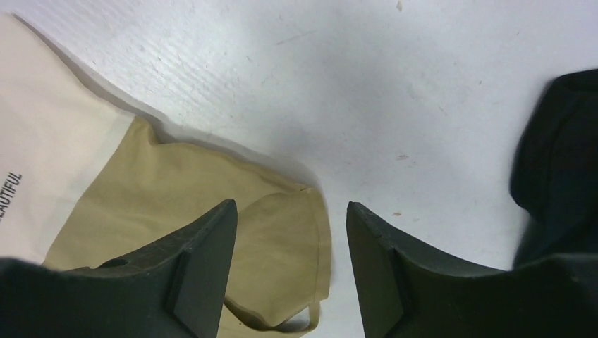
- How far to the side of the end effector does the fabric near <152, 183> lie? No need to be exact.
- Best guess: 0.09 m left.
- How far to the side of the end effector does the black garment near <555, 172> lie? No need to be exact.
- Best guess: 0.16 m right.
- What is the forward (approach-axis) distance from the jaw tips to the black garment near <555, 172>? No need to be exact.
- 0.04 m more.
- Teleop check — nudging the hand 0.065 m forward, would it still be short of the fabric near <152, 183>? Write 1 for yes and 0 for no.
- 0
